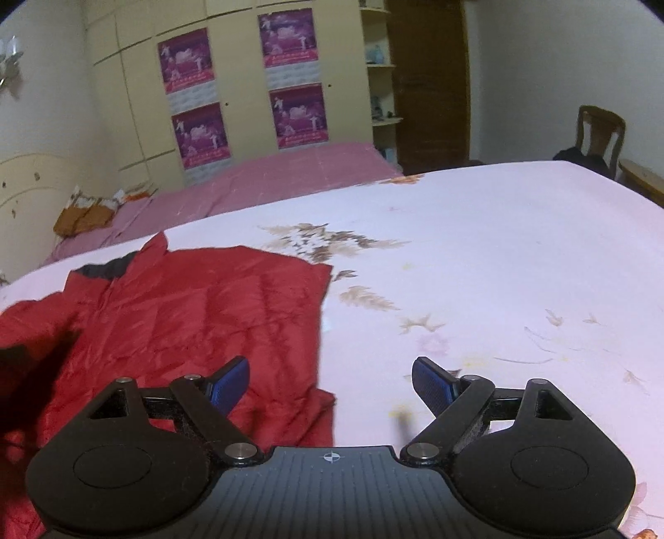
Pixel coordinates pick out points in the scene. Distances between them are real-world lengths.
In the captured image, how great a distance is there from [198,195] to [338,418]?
1508 millimetres

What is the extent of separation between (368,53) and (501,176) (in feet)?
7.466

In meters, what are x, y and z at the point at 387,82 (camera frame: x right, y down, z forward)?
(0.451, -1.761, 2.246)

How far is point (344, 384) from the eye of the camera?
223 mm

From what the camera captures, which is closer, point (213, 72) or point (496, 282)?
point (496, 282)

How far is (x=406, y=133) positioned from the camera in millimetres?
2556

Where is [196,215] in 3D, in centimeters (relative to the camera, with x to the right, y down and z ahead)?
(-59.5, -30.8, 122.3)

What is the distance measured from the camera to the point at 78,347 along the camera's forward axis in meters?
0.254

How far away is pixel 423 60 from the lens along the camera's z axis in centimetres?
215.0

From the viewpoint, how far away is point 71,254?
42.68 inches

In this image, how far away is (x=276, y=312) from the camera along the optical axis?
275 mm

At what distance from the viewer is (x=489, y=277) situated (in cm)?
29.7

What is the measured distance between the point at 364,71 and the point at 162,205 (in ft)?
5.415

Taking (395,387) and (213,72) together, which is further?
(213,72)

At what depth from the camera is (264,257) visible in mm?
354

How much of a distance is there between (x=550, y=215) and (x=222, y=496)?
51.8cm

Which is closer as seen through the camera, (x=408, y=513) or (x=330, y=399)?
(x=408, y=513)

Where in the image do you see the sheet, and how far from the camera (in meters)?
(497,257), 0.324 meters
